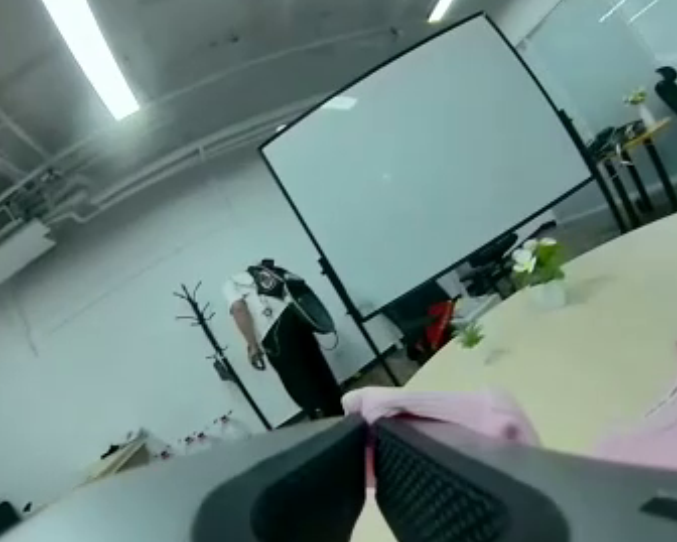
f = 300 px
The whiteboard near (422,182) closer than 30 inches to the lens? no
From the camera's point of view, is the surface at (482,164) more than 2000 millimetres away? no
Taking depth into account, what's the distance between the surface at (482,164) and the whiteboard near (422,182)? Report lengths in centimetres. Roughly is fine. ~26 centimetres
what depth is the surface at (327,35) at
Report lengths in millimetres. ~3257 millimetres
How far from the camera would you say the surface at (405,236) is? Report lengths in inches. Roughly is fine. ~47 inches
